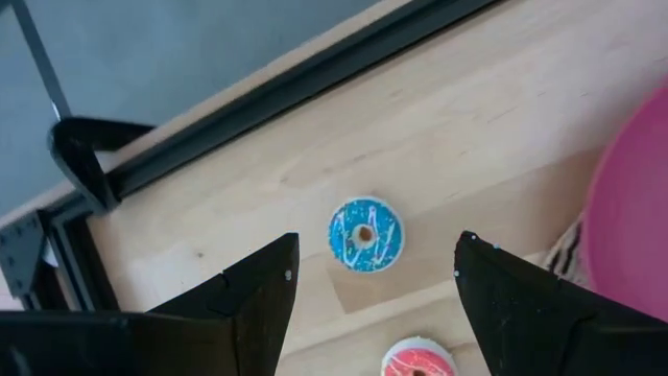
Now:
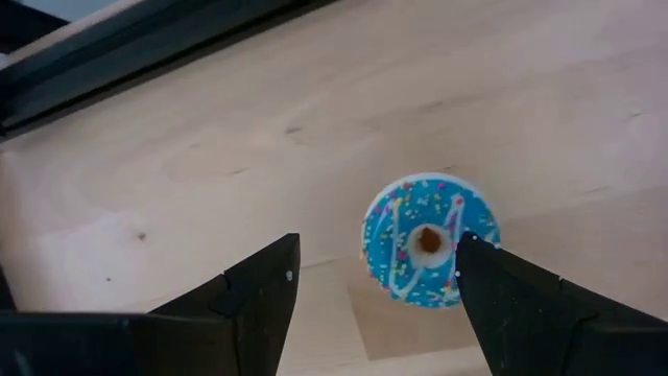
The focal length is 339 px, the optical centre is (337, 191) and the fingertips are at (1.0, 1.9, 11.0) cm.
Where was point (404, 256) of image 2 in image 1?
[349, 243]
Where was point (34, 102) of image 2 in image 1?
[137, 180]
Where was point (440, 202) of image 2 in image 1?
[364, 211]
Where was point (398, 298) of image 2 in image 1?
[350, 268]
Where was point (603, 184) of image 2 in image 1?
[456, 190]
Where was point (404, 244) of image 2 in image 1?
[349, 237]
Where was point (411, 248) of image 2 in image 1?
[355, 238]
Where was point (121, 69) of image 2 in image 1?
[188, 155]
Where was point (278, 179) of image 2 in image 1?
[278, 209]
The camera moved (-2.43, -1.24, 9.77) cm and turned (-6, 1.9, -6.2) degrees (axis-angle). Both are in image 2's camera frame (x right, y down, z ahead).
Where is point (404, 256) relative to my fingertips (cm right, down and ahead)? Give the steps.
Same point in image 1: (349, 243)
Lens distortion: small
Without the rotation = (349, 243) rotated by (6, -1.9, 6.2) degrees = (334, 208)
Shift in x = 334 − 404 = -70 px
Pixels from centre = 334 − 337 = -3 px
Depth = (focal length × move right − pixels from centre × move ahead) ÷ shift = (339 × (-2.43) − (-3) × 9.77) ÷ (-70) = (-823.77 − (-29.31)) ÷ (-70) = -794.46 ÷ (-70) = 11.3 cm
Right of the camera = (x − centre x) × depth ÷ focal length = (404 − 337) × 11.3 ÷ 339 = 2.2 cm
Down from the camera = (y − centre y) × depth ÷ focal length = (256 − 191) × 11.3 ÷ 339 = 2.2 cm
From the fingertips = (right, down, depth) − fingertips = (2.2, 2.2, 11.3) − (1.0, 1.9, 11.0) = (1.2, 0.3, 0.3) cm
Between the fingers? yes
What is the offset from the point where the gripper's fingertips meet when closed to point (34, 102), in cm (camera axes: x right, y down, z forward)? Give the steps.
Same point in image 1: (137, 180)
Lens distortion: small
Without the rotation = (137, 180) rotated by (6, -1.9, 6.2) degrees = (123, 121)
Shift in x = 123 − 34 = 89 px
Pixels from centre = 123 − 337 = -214 px
Depth = (focal length × move right − pixels from centre × move ahead) ÷ shift = (339 × (-2.43) − (-214) × 9.77) ÷ 89 = (-823.77 − (-2090.78)) ÷ 89 = 1267.01 ÷ 89 = 14.2 cm
Right of the camera = (x − centre x) × depth ÷ focal length = (34 − 337) × 14.2 ÷ 339 = -12.7 cm
Down from the camera = (y − centre y) × depth ÷ focal length = (102 − 191) × 14.2 ÷ 339 = -3.7 cm
From the fingertips = (right, down, depth) − fingertips = (-12.7, -3.7, 14.2) − (1.0, 1.9, 11.0) = (-13.7, -5.6, 3.2) cm
Between the fingers? no
